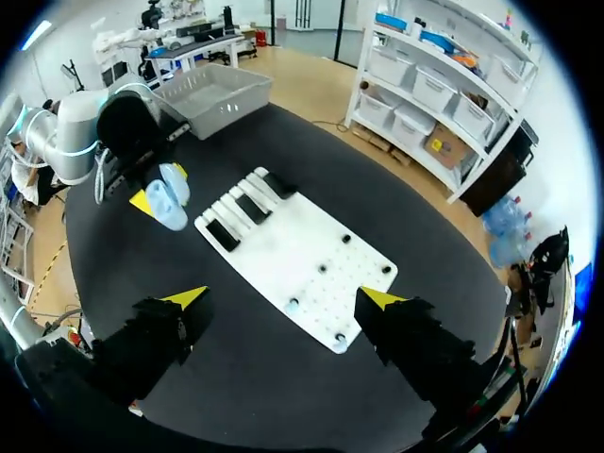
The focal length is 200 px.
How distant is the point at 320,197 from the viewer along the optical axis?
337 millimetres

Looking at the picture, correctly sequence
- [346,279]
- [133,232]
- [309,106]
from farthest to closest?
[309,106], [133,232], [346,279]

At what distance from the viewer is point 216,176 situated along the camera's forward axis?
0.352 meters

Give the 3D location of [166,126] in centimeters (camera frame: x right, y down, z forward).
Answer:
(-35.1, -26.5, 44.0)

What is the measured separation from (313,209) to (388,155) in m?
1.512

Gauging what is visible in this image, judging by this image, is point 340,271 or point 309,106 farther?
point 309,106

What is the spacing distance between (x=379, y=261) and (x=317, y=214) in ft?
0.403

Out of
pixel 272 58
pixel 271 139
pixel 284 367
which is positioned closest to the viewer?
pixel 284 367

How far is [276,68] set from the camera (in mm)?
2283

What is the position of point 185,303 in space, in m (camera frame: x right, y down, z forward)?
(-0.049, 0.039, 0.078)

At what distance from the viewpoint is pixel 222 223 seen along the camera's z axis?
301 millimetres

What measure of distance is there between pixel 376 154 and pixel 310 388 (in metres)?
1.646

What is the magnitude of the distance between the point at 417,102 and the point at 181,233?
1.494 metres

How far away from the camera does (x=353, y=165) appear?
0.377m

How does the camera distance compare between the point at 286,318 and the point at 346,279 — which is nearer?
the point at 286,318

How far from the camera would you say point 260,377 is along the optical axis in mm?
205

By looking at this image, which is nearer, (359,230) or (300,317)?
(300,317)

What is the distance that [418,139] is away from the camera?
118.6 centimetres

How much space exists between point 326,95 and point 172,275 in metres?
2.287

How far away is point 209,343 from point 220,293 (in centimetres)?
7.6

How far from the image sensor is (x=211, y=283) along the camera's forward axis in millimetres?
262

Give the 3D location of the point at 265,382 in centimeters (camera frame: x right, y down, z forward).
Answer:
(-3.3, 21.8, 20.1)

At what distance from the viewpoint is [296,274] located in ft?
0.885
